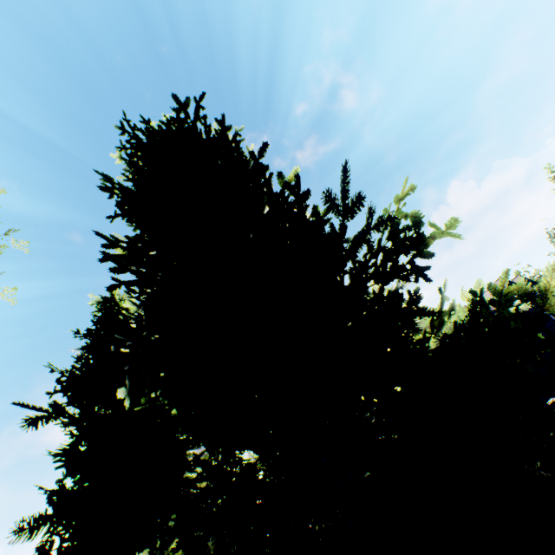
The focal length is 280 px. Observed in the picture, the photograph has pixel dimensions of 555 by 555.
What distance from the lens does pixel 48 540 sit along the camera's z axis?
4.62ft

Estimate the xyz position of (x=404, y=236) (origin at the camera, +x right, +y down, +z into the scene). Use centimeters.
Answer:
(122, -40, 266)

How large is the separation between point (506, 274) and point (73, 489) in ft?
11.0

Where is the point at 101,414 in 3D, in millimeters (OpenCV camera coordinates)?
(-5339, 4179, 8438)

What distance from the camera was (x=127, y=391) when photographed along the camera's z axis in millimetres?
3547

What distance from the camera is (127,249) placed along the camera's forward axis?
14.3 ft

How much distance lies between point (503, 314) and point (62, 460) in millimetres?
3050

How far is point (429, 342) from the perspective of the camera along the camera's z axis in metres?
3.34

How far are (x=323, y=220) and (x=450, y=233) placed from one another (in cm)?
174

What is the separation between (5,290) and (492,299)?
14.5 metres

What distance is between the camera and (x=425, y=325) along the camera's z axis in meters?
3.50

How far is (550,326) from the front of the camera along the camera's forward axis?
24516 mm

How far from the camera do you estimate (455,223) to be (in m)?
2.52

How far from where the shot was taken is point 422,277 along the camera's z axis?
2.53 metres

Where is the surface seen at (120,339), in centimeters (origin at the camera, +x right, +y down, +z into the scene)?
(-164, 65, 291)

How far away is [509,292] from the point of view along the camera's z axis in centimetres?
207
